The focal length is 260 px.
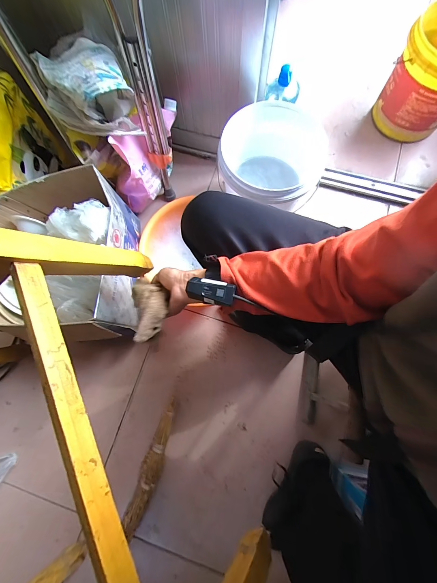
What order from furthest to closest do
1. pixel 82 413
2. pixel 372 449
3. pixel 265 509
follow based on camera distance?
pixel 265 509, pixel 372 449, pixel 82 413

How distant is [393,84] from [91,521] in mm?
1237

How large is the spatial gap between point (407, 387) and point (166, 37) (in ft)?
2.805

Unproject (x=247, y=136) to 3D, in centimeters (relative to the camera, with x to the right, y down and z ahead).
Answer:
(8.0, -43.2, 71.7)

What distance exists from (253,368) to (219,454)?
0.808 feet

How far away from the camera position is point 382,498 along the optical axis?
47.1 cm

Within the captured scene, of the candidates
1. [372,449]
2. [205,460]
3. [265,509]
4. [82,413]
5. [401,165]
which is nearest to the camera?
[82,413]

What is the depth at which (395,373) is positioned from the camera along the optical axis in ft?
0.812

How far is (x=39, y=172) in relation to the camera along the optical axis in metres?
0.756

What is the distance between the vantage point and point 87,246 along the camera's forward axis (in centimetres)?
41.1

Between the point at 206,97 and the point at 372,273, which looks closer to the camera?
the point at 372,273

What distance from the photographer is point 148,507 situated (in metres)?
0.675

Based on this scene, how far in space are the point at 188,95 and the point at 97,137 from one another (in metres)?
0.328

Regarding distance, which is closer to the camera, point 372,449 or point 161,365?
point 372,449

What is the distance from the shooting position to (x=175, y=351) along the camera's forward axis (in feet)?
2.521

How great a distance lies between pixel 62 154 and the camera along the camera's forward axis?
2.772 feet

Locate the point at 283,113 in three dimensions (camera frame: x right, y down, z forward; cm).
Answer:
(16.9, -45.9, 66.4)

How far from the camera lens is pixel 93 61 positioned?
0.504 meters

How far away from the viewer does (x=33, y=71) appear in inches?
20.93

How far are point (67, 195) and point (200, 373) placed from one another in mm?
610

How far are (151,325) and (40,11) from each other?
2.847ft

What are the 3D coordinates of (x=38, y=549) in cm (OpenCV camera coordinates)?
(-47.2, 67.6, 67.5)

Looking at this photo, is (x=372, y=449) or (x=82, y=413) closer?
(x=82, y=413)
